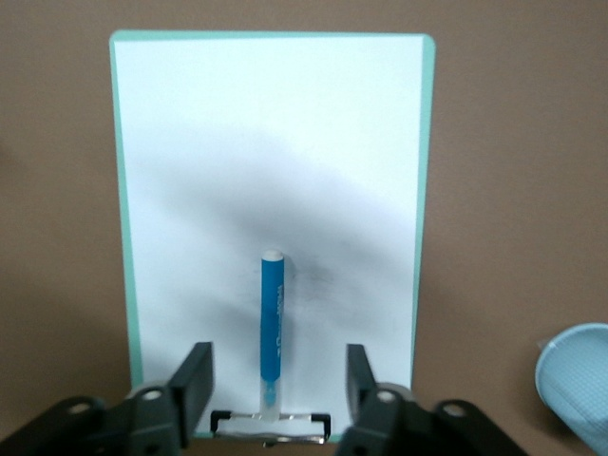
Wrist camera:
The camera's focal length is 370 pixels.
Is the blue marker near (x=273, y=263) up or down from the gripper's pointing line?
In the gripper frame, the vertical direction toward the blue marker near (x=273, y=263) is up.

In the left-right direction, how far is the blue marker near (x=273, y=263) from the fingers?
The left/right displacement of the blue marker near (x=273, y=263) relative to the tool tip is 12 millimeters left.

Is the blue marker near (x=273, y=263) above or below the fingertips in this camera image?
In the camera image, the blue marker near (x=273, y=263) is above the fingertips.

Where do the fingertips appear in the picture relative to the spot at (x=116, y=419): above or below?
In the picture, the fingertips are above the spot at (x=116, y=419).

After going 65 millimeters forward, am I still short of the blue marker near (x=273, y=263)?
Yep

